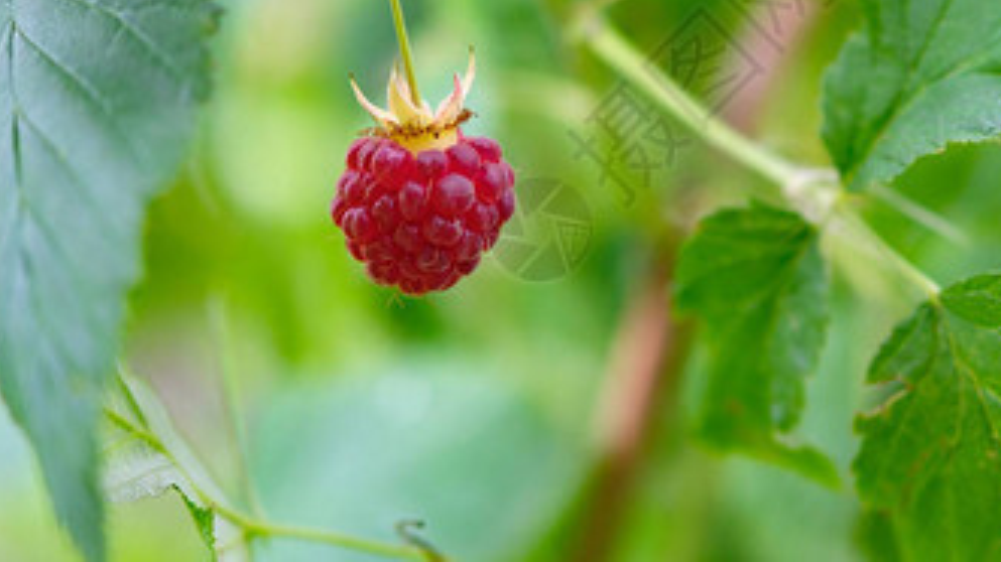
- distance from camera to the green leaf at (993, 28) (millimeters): 203
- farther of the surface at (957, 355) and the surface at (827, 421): surface at (827, 421)
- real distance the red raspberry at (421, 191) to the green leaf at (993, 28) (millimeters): 57
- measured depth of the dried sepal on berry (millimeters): 206
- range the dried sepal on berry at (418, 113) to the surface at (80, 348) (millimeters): 49
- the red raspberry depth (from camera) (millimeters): 201
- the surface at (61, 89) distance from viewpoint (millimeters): 180
